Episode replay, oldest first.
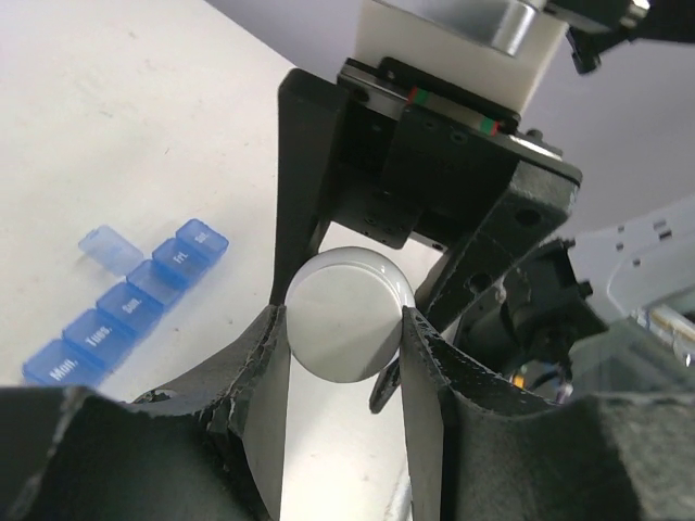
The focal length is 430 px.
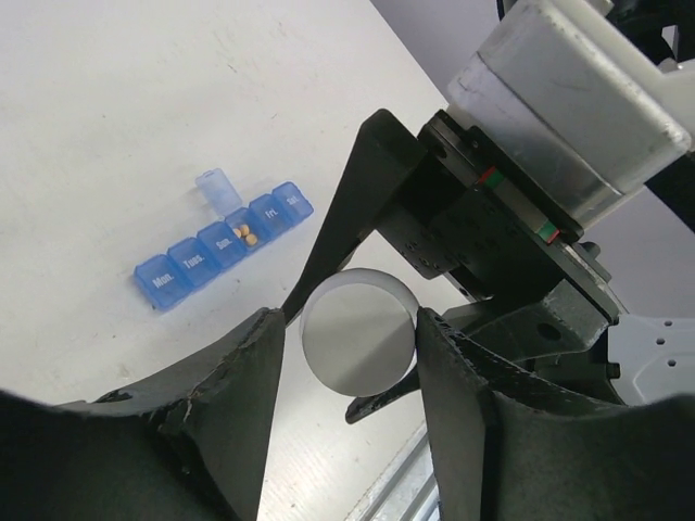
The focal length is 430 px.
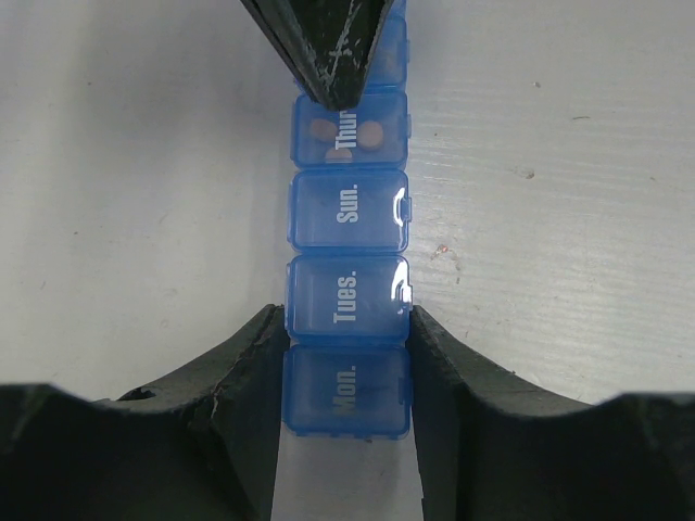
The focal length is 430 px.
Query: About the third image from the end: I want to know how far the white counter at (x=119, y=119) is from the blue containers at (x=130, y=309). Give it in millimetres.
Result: 225
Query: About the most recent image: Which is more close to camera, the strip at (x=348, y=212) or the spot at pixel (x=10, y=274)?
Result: strip at (x=348, y=212)
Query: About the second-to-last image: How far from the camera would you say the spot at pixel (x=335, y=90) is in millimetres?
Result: 519
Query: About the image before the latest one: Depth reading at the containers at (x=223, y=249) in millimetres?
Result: 354
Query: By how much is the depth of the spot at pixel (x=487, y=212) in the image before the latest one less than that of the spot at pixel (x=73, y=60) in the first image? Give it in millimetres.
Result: 299
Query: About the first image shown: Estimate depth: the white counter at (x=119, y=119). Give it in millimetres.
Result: 420
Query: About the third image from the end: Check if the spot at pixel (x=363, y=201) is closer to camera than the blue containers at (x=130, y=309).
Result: yes
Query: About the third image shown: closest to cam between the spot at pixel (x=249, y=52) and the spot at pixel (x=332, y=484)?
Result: spot at pixel (x=332, y=484)
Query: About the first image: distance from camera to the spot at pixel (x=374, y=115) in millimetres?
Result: 146
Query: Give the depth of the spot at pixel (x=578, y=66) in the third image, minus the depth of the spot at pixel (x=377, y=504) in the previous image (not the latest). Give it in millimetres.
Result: -202
